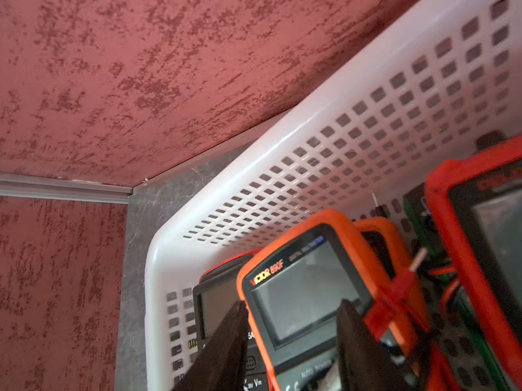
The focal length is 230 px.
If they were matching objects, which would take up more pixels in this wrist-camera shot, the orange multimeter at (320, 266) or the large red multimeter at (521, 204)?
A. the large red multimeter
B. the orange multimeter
A. the large red multimeter

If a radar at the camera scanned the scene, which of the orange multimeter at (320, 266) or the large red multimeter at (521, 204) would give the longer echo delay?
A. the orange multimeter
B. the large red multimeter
A. the orange multimeter

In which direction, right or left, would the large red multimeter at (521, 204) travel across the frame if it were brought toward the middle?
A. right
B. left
B. left

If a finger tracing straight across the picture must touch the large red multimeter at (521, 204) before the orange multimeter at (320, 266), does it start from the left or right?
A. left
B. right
B. right

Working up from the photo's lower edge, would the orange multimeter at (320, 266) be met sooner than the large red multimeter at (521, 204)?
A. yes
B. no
A. yes

